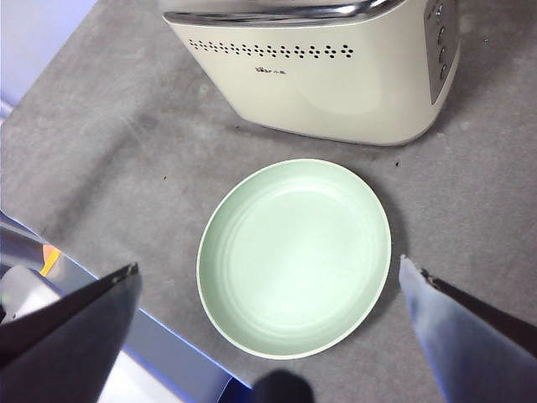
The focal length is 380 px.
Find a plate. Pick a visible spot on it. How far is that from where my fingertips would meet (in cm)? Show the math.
Where the fingertips would meet: pixel (274, 273), depth ≈ 13.4 cm
Plate: pixel (294, 256), depth ≈ 38.6 cm
Forward = object depth - fingertip depth = 38.6 - 13.4 = 25.2 cm
Right of the fingertips ≈ 1.9 cm
Down from the fingertips ≈ 3.2 cm
Distance = √(forward² + right² + down²) = √(25.2² + 1.9² + 3.2²) = 25.5 cm
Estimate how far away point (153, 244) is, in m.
0.471
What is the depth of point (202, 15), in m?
0.323
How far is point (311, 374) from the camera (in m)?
0.336
